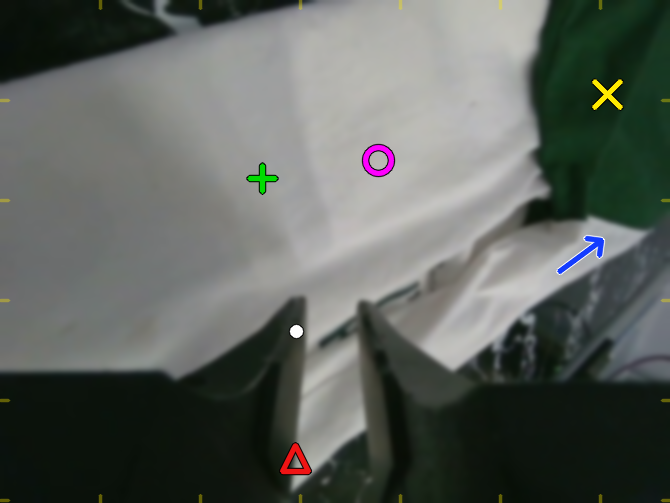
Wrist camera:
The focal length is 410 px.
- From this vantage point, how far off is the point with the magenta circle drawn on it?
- 7.3 in
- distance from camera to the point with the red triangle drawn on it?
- 8.5 in
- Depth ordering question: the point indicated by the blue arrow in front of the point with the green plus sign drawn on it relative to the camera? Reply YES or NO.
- NO
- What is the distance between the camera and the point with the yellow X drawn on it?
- 8.7 in
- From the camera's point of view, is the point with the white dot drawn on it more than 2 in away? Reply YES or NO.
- YES
